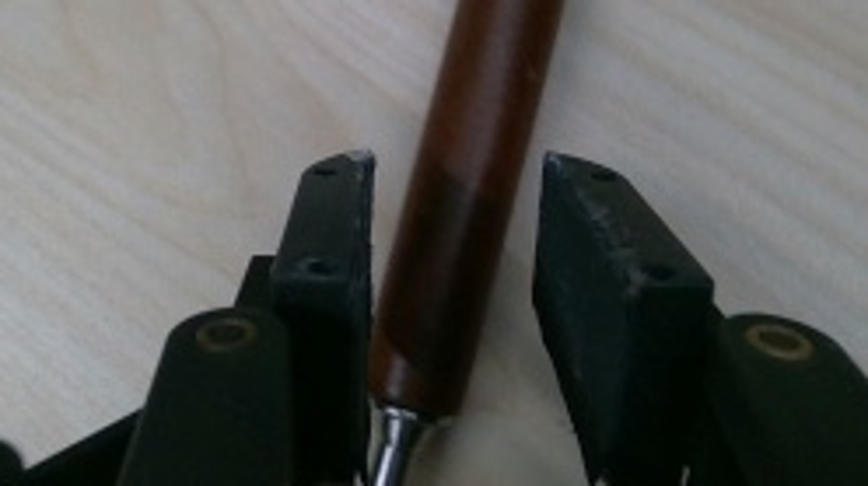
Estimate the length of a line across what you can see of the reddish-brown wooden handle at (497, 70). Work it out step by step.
Actual span ≈ 1.7 cm
Edge pixels: (445, 57), (543, 82)
Span in the image = √((543 − 445)² + (82 − 57)²) = 101 px
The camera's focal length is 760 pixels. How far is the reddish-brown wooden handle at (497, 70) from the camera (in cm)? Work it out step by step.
Depth = focal length × actual span ÷ span in the image = 760 × 1.7 ÷ 101 = 12.8 cm
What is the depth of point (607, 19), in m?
0.137
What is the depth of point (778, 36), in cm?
13.4
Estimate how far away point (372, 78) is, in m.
0.139
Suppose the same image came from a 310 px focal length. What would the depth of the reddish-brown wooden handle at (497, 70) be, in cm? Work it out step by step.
Depth = focal length × actual span ÷ span in the image = 310 × 1.7 ÷ 101 = 5.2 cm
